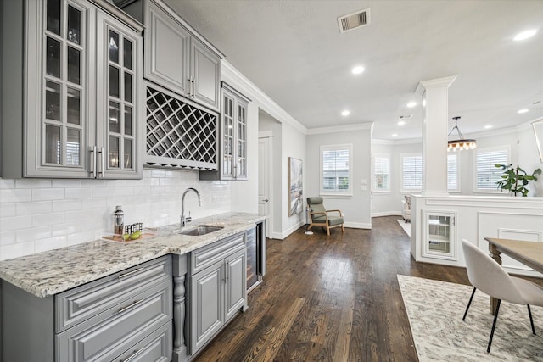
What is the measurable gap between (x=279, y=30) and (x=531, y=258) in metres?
2.91

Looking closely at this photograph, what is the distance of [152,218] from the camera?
6.77 feet

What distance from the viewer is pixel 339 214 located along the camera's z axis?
6.32 m

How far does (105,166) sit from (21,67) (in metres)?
0.59

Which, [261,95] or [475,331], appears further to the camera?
[261,95]

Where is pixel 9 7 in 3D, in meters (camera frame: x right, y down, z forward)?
(-1.38, -0.92, 1.17)

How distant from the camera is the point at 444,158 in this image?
3.48m

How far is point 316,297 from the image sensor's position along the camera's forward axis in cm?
260

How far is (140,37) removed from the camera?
1.63 meters

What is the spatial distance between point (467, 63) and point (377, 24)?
1750 mm

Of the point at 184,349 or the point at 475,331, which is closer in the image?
the point at 184,349

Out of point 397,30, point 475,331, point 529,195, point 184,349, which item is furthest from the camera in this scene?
point 529,195

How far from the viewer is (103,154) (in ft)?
4.54

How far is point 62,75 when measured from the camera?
1220 millimetres

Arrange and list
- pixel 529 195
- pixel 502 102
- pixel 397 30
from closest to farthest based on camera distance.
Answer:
pixel 397 30
pixel 502 102
pixel 529 195

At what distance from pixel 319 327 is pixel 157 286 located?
1.51 metres

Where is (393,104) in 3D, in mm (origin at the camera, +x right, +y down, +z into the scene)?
(2527, -1585, 4598)

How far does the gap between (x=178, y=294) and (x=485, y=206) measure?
4220mm

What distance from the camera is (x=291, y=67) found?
308 cm

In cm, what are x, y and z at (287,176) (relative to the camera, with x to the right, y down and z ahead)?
(37, -10, 528)

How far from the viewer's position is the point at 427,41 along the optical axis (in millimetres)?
2514

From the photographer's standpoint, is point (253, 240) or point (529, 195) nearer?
point (253, 240)

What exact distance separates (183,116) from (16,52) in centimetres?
106
